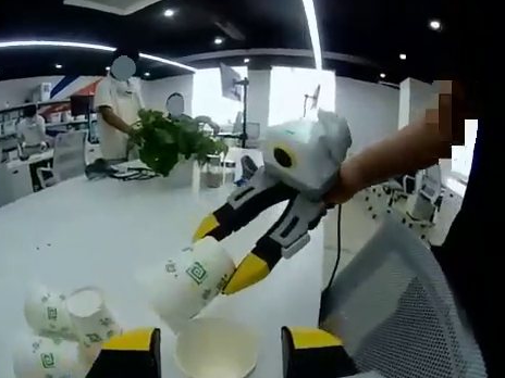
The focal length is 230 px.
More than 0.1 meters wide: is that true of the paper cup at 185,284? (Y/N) N
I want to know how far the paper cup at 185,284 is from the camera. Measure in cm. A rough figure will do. 19 centimeters
